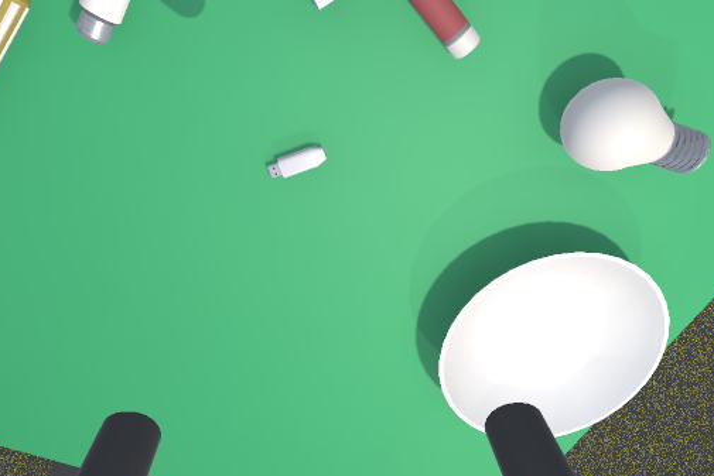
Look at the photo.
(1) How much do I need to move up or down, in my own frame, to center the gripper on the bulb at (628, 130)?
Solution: Up: 29 millimetres.
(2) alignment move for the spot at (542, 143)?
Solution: Right: 139 millimetres / up: 10 millimetres.
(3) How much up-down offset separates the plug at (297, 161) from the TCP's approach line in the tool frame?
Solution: Up: 3 millimetres.
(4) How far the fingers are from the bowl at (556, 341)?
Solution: 321 millimetres.
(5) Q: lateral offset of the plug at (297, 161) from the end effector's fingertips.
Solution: Left: 13 millimetres.
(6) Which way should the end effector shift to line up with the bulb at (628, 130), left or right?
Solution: Right.
